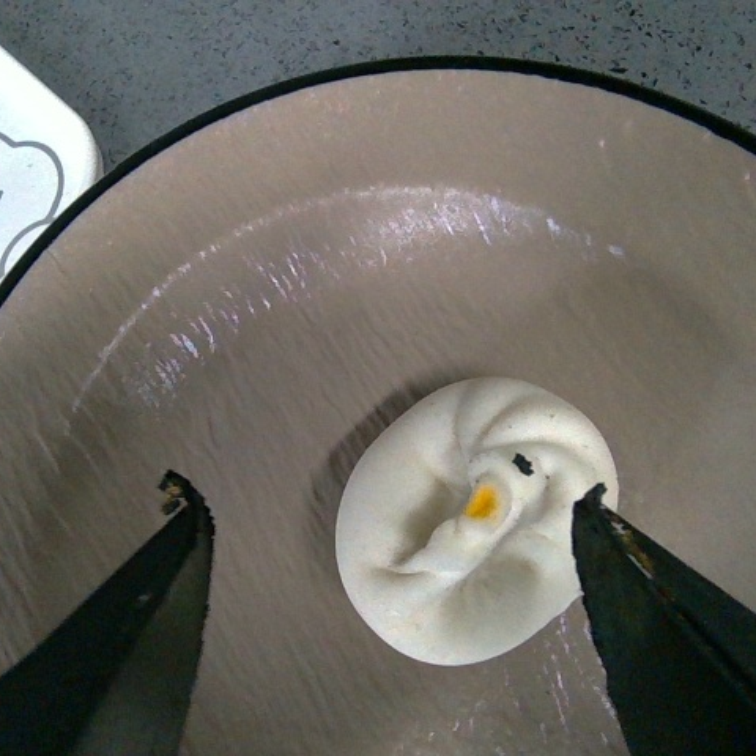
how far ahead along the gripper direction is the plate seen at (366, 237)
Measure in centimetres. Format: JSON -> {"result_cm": 8.4}
